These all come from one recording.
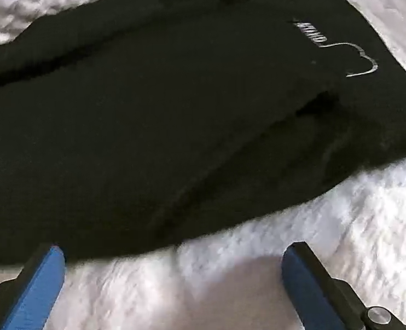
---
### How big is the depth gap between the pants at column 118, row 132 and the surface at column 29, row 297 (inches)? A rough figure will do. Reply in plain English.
I'd say 4 in.

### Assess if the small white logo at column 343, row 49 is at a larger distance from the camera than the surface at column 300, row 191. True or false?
True

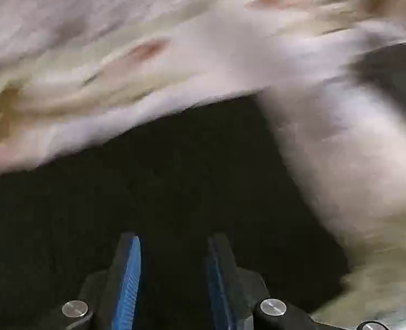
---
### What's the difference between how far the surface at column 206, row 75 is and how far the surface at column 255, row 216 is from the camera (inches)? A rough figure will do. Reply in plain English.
Roughly 6 in farther from the camera.

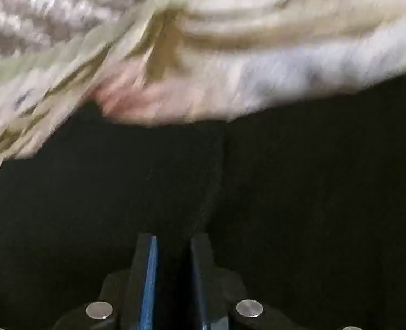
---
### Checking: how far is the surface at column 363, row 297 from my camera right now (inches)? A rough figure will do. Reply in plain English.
Its depth is about 4 in.

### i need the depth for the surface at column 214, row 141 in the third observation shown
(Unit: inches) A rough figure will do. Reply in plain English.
7 in.

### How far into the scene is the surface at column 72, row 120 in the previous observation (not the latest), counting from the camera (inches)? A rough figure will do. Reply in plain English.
13 in or so.

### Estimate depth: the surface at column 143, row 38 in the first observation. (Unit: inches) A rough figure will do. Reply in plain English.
10 in or so.

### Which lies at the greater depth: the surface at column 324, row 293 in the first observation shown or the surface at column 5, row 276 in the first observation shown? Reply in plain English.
The farther one is the surface at column 5, row 276 in the first observation shown.

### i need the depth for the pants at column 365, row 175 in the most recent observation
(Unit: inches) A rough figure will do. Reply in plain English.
The depth is 5 in.

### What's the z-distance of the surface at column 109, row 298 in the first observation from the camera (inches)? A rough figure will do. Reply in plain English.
5 in or so.

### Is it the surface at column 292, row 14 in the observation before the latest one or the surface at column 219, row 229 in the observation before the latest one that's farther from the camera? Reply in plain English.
I think the surface at column 292, row 14 in the observation before the latest one.

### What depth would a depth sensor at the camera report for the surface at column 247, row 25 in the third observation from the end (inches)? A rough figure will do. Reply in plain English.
Maybe 9 in.

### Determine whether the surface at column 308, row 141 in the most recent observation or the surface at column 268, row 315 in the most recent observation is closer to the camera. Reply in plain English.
The surface at column 268, row 315 in the most recent observation is in front.

